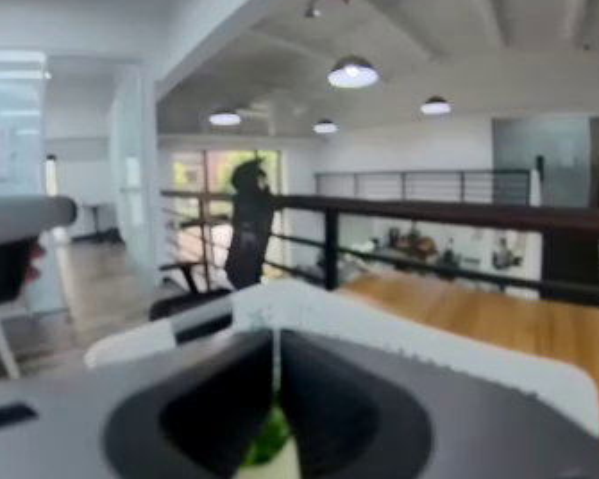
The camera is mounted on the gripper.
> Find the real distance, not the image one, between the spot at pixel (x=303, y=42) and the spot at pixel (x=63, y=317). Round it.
~17 ft
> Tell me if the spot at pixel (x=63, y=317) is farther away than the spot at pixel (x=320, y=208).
yep
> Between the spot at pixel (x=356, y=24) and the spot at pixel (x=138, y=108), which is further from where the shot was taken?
The spot at pixel (x=356, y=24).
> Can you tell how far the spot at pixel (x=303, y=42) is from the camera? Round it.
The depth is 13 ft.
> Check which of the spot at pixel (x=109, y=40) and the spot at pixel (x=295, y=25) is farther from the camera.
The farther one is the spot at pixel (x=295, y=25).
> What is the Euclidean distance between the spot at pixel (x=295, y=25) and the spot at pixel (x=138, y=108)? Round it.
The distance is about 10 ft.
